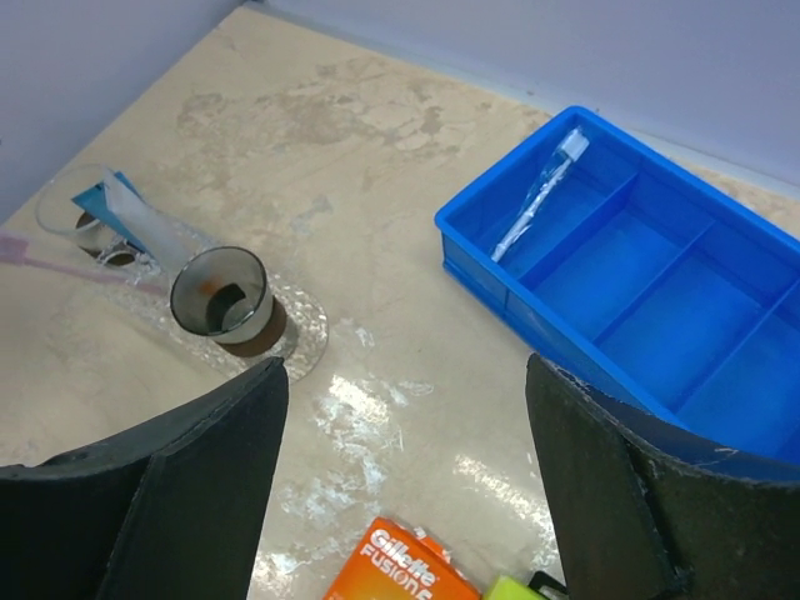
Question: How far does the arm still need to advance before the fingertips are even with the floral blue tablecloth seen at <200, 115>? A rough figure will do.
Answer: I can't spot any floral blue tablecloth.

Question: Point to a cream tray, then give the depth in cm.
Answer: There isn't a cream tray in this view.

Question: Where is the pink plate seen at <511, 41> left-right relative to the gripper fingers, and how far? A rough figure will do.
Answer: I can't see the pink plate here.

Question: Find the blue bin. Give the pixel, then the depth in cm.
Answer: <501, 283>, 41 cm

